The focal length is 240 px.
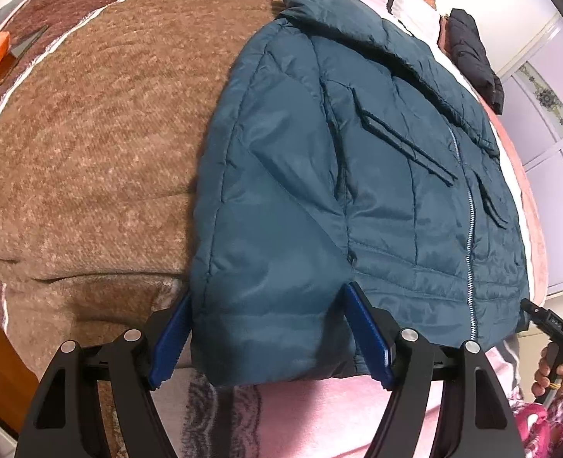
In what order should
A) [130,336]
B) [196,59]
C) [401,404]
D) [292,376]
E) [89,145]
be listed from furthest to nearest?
[196,59], [89,145], [292,376], [130,336], [401,404]

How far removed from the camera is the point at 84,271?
0.107 metres

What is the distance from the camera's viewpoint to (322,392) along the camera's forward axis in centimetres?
11.6

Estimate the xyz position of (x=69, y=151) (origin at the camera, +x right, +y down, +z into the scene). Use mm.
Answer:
(-155, -58, 119)

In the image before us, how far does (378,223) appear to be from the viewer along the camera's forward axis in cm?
14.6

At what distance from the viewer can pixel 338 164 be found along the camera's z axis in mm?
148

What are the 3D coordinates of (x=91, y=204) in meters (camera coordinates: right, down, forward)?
(-0.119, -0.016, 0.116)

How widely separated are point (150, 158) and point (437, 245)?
0.224 meters

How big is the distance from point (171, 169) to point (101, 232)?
6.1 cm

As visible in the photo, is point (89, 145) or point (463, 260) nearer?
point (89, 145)

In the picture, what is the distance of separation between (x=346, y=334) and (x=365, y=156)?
116mm

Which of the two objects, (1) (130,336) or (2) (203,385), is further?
(2) (203,385)

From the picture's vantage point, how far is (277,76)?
15.6cm

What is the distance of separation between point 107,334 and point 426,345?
15.8cm

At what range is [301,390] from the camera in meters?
0.113

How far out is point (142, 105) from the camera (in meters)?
0.146

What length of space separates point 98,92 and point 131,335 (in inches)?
7.82

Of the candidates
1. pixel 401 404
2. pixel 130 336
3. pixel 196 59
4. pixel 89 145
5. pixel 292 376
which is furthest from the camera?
pixel 196 59

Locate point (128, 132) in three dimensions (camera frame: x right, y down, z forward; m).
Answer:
(-0.110, -0.070, 0.138)

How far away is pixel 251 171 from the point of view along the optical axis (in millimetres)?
119

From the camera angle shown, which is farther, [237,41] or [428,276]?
[237,41]

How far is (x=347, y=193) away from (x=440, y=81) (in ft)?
1.027

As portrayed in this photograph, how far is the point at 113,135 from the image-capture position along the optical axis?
133mm
